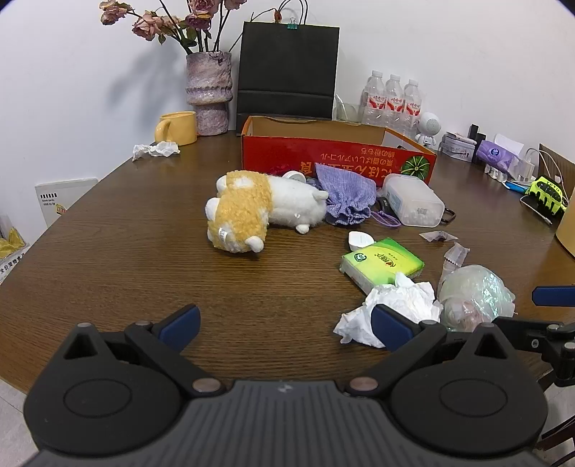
### Tell me the distance between the camera and the yellow mug @ (x=178, y=128). [centimetres]
That's 56.9 cm.

### What is the depth value of the purple drawstring pouch @ (x=345, y=196)? [centimetres]
Approximately 31.8 cm.

### What's the camera depth reading for the crumpled tissue @ (x=409, y=300)? [centimetres]
I'd estimate 17.0 cm.

### So how far away from us is the shiny plastic bag @ (x=474, y=296) in this picture? [centimetres]
15.1 cm or so.

### How far is the black paper bag @ (x=288, y=68) from me, looking through this camera? [centimetres]
Around 59.3 cm.

### checking depth order, the green tissue pack @ (x=381, y=264) or the open red cardboard box @ (x=338, y=158) nearer the camera?
The green tissue pack, by the look of it.

